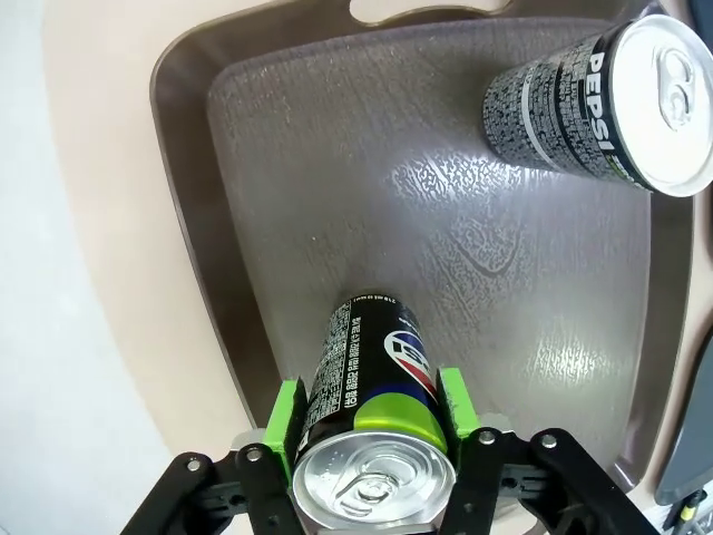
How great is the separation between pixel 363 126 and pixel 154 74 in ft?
0.355

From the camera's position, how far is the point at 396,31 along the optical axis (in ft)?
0.579

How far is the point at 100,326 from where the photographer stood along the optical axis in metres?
0.230

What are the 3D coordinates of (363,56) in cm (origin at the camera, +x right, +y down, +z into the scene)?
(0.4, -10.8, 18.1)

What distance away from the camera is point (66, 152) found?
0.631ft

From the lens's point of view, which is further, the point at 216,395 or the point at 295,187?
the point at 216,395

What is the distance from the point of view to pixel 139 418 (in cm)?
25.5

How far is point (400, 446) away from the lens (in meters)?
0.101

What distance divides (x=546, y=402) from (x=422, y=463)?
0.622ft

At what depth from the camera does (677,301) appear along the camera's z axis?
20.7cm

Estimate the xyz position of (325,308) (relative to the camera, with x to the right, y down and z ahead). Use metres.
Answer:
(-0.017, 0.020, 0.224)

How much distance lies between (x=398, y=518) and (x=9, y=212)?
0.296 meters

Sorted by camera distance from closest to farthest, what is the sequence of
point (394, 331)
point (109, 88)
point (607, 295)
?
point (394, 331) < point (109, 88) < point (607, 295)

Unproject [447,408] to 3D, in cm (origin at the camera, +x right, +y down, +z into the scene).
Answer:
(2.9, 4.3, 12.1)

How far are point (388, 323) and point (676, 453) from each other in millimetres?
365

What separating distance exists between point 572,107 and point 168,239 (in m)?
0.204

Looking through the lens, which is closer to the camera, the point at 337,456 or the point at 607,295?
the point at 337,456

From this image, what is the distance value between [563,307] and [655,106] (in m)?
0.168

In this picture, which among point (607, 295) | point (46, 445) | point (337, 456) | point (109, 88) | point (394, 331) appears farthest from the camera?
point (46, 445)

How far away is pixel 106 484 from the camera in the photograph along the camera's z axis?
0.287 metres

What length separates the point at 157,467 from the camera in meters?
0.273

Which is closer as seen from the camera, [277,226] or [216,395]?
[277,226]

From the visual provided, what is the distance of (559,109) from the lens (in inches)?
4.23
